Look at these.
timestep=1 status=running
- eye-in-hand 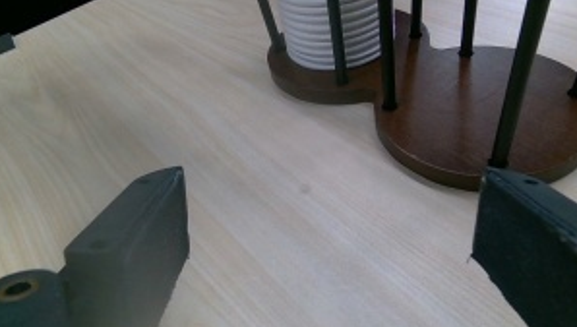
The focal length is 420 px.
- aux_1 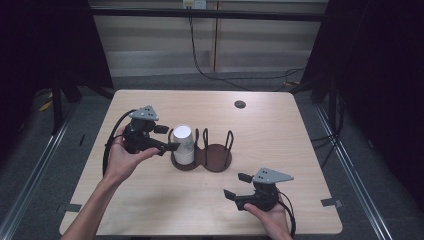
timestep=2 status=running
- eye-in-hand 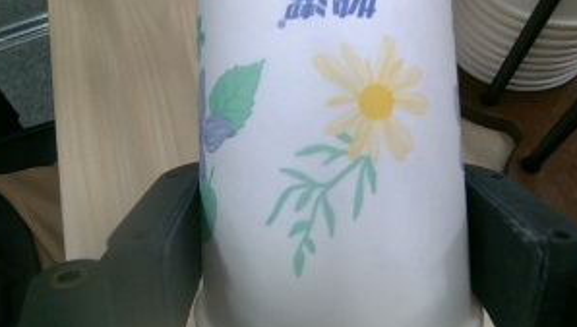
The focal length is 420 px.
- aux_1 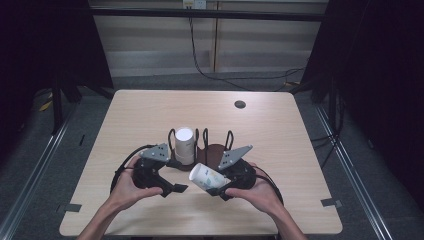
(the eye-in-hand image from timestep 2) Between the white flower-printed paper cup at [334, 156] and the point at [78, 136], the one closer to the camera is the white flower-printed paper cup at [334, 156].
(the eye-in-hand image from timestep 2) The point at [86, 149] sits 22.3 centimetres from the camera.
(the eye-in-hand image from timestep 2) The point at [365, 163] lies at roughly 6.0 centimetres from the camera.
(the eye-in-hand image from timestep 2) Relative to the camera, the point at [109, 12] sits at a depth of 26.9 centimetres.
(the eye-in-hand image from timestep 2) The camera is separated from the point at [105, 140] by 22.5 centimetres.
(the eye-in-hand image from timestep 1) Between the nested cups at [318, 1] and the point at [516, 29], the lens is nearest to the nested cups at [318, 1].
